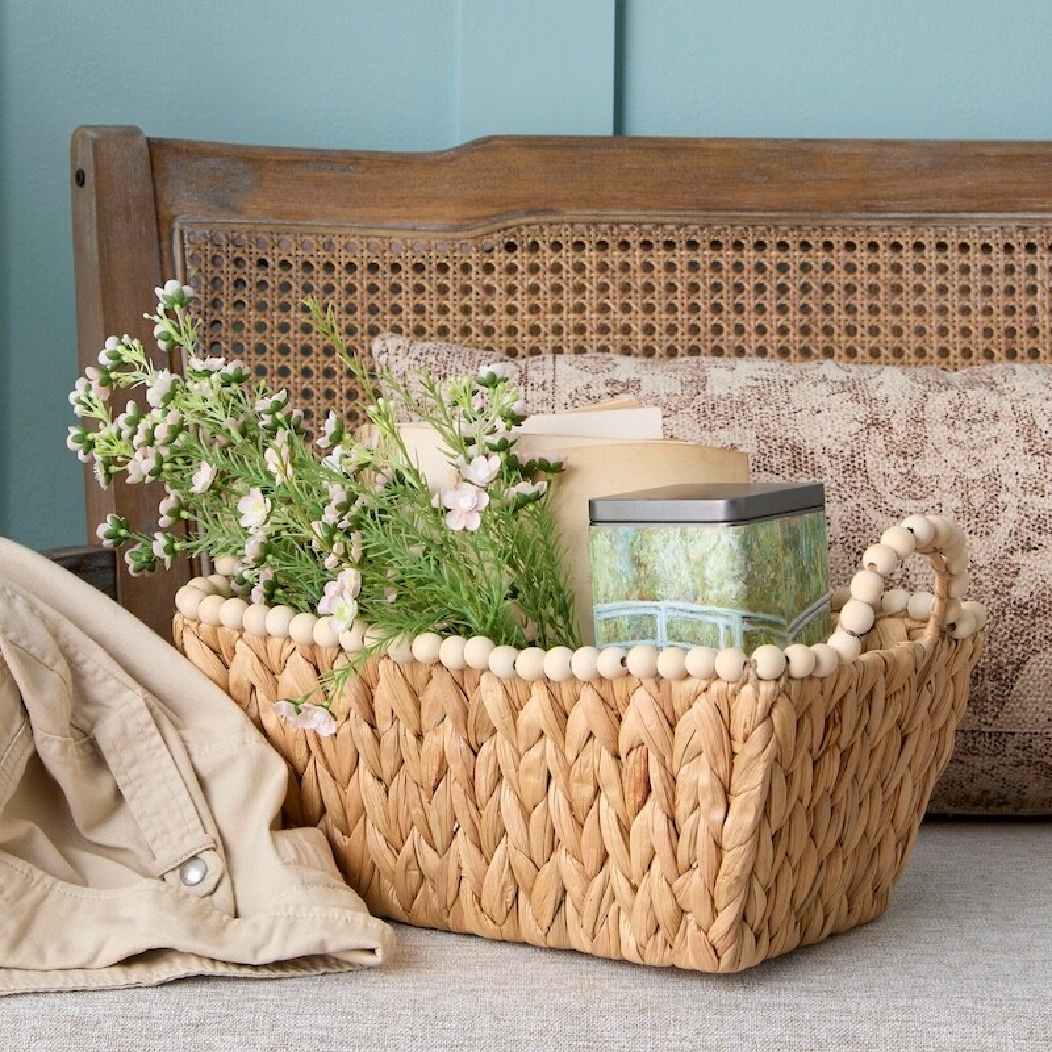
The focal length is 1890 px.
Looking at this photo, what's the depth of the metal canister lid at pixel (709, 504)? 91.4 centimetres
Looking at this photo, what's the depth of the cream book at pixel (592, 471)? 102.5 centimetres
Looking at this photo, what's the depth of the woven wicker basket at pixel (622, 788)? 93.3 centimetres
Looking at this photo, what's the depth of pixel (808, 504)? 98.6 centimetres
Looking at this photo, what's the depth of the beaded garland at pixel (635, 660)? 91.1 centimetres
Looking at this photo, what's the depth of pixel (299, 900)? 98.5 centimetres
